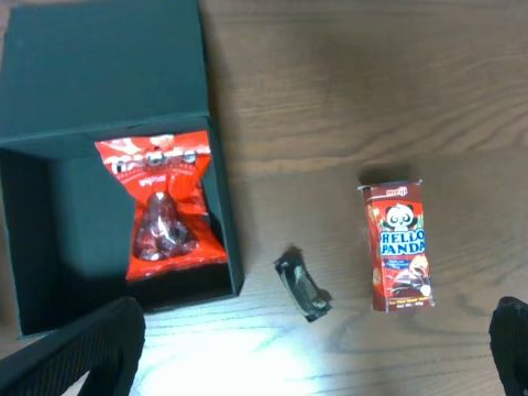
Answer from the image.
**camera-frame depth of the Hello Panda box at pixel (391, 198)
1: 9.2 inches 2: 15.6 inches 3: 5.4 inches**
2

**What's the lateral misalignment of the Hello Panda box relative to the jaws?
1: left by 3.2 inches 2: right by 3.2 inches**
2

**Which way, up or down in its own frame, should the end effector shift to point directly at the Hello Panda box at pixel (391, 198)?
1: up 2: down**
2

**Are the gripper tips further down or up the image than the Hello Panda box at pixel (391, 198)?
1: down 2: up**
1

